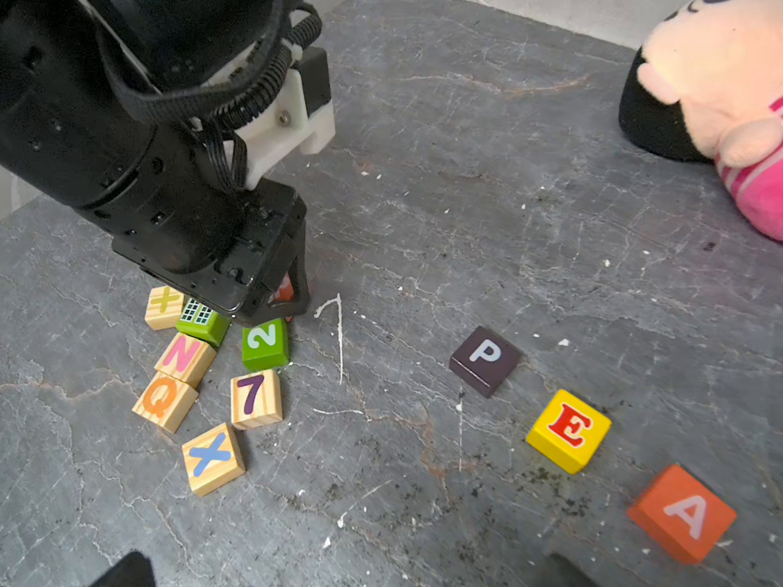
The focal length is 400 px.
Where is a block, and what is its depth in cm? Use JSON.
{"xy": [684, 516], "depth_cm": 18.5}
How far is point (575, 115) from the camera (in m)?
0.348
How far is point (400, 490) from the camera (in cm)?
22.5
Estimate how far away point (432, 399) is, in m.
0.248
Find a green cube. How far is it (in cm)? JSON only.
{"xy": [266, 339], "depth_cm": 27.2}
